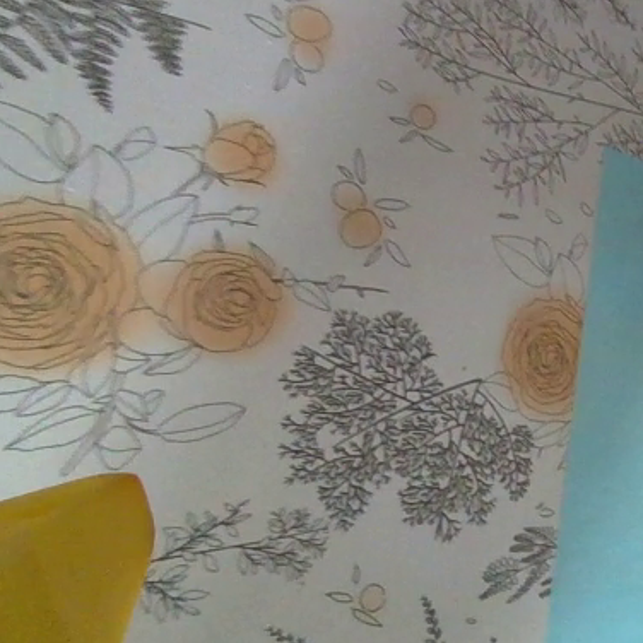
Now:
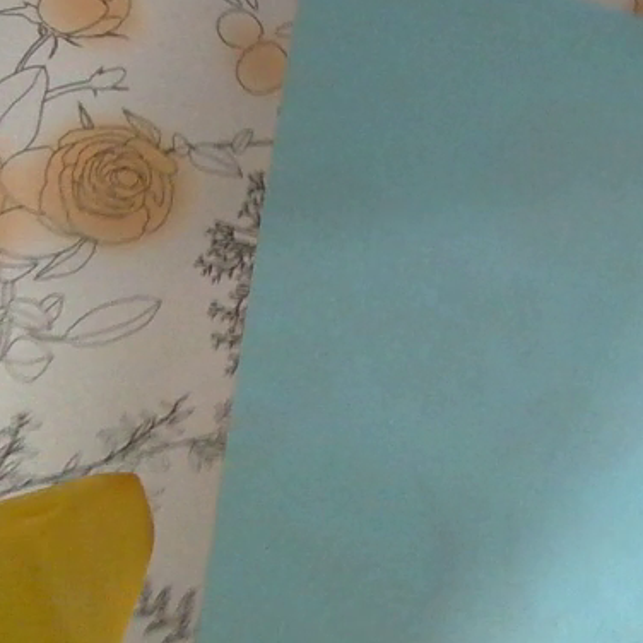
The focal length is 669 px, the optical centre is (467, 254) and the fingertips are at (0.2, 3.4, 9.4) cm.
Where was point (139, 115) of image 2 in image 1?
[261, 248]
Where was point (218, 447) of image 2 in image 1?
[264, 553]
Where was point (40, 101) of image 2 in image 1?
[186, 223]
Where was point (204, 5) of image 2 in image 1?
[325, 173]
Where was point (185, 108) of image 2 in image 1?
[296, 249]
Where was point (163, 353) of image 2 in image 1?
[235, 457]
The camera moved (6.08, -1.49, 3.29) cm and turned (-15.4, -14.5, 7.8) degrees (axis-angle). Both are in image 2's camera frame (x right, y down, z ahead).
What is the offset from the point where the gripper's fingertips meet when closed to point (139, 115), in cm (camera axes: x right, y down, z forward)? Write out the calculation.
Same point in image 1: (261, 248)
Lens distortion: small
With the camera's turn undone = (261, 248) rotated by (15.4, 14.5, -7.8) degrees = (422, 84)
Shift in x = 422 − 139 = 283 px
Pixels from centre = 422 − 467 = -45 px
Depth = (focal length × move right − pixels from centre × move ahead) / shift = (669 × 6.08 − (-45) × 3.29) / 283 = (4067.52 − (-148.05)) / 283 = 4215.57 / 283 = 14.9 cm
Right of the camera = (x − centre x) × depth / focal length = (139 − 467) × 14.9 / 669 = -7.3 cm
Down from the camera = (y − centre y) × depth / focal length = (115 − 254) × 14.9 / 669 = -3.1 cm
Offset = (right, down, depth) − fingertips = (-7.3, -3.1, 14.9) − (0.2, 3.4, 9.4) = (-7.5, -6.5, 5.5) cm
Would the fingertips close on that exact spot? no
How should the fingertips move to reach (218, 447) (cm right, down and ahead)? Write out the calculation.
Same point in image 1: (264, 553)
Lens distortion: small
With the camera's turn undone = (264, 553) rotated by (15.4, 14.5, -7.8) degrees = (474, 360)
Shift in x = 474 − 218 = 256 px
Pixels from centre = 474 − 467 = 7 px
Depth = (focal length × move right − pixels from centre × move ahead) / shift = (669 × 6.08 − 7 × 3.29) / 256 = (4067.52 − 23.03) / 256 = 4044.49 / 256 = 15.8 cm
Right of the camera = (x − centre x) × depth / focal length = (218 − 467) × 15.8 / 669 = -5.9 cm
Down from the camera = (y − centre y) × depth / focal length = (447 − 254) × 15.8 / 669 = 4.6 cm
Offset = (right, down, depth) − fingertips = (-5.9, 4.6, 15.8) − (0.2, 3.4, 9.4) = (-6.1, 1.2, 6.4) cm
Would the fingertips close on that exact spot? no
